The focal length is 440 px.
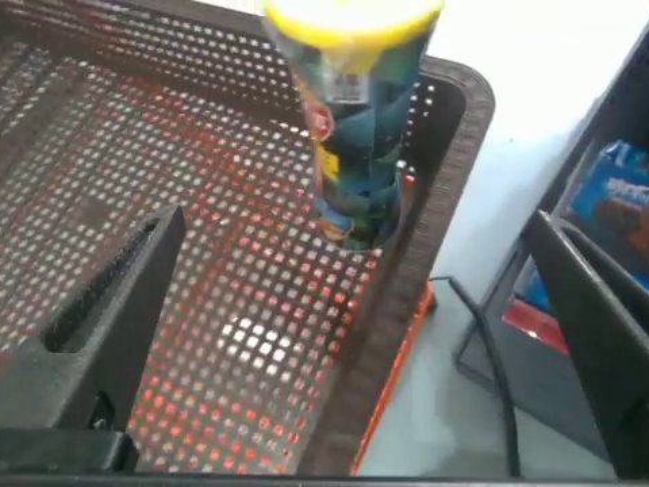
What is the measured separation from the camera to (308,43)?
143 mm

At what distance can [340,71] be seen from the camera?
0.496 feet

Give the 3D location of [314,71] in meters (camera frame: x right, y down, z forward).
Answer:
(-0.004, -0.060, 0.156)

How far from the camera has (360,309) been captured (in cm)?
32.0

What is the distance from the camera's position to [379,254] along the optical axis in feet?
1.081

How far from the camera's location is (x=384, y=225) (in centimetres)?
28.3

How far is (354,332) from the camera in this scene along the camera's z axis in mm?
316

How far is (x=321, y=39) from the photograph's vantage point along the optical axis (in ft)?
0.458

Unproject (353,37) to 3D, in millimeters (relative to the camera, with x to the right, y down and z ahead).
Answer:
(9, -64, 137)

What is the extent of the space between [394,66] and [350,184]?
80 mm

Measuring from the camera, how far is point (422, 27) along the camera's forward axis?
14.1cm

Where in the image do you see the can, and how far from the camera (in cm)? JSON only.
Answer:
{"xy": [352, 115], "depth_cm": 17.3}
